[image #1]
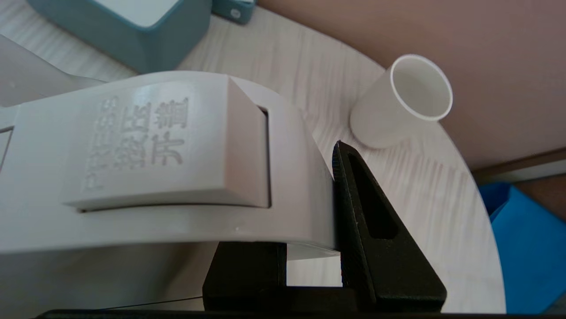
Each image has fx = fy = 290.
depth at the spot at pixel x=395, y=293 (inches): 2.5
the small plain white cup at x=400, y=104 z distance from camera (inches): 10.9
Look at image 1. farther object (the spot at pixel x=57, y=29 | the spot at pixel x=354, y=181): spot at pixel x=57, y=29
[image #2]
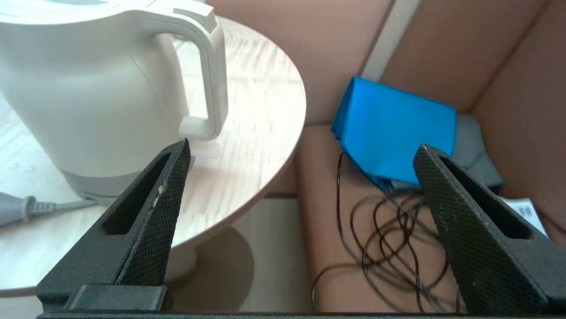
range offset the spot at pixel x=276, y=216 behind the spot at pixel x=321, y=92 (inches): 7.1
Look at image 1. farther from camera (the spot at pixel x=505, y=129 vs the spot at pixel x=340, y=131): spot at pixel x=505, y=129
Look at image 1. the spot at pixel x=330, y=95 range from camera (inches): 15.1
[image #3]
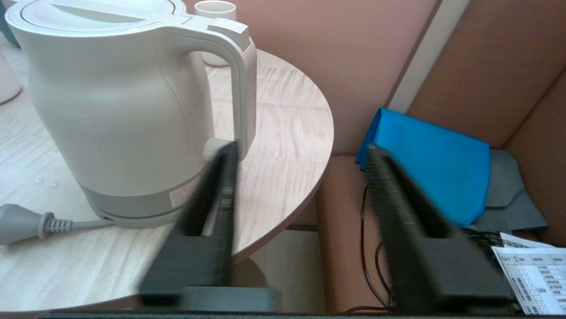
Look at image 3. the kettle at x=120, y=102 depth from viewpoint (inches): 7.4
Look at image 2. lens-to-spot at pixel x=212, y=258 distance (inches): 37.8
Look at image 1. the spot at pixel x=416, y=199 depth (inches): 14.4
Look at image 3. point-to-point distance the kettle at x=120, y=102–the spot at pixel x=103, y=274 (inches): 6.3
